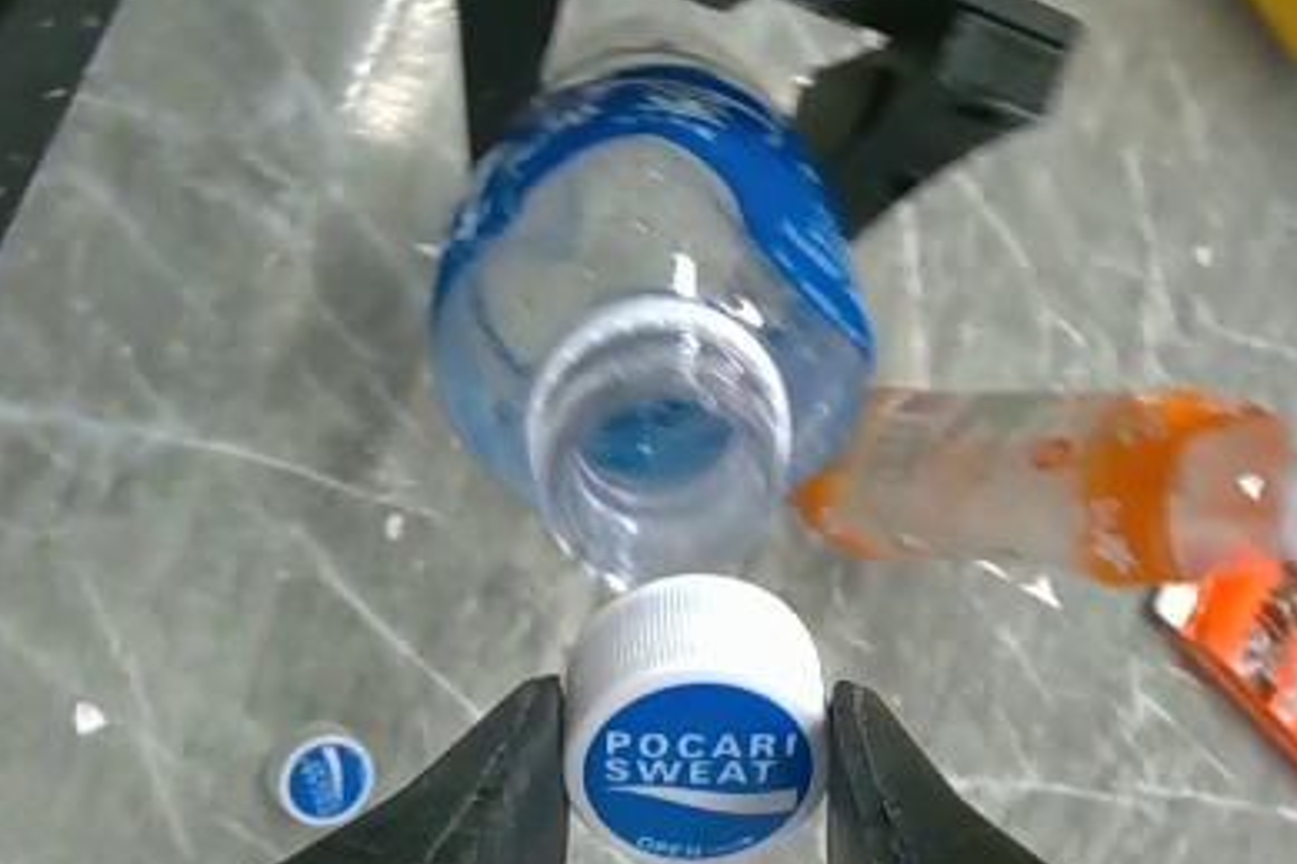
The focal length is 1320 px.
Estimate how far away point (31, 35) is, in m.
0.357
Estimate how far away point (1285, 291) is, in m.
0.646
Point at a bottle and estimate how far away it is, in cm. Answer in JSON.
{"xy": [1105, 485], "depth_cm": 36.7}
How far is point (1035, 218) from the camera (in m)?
0.552
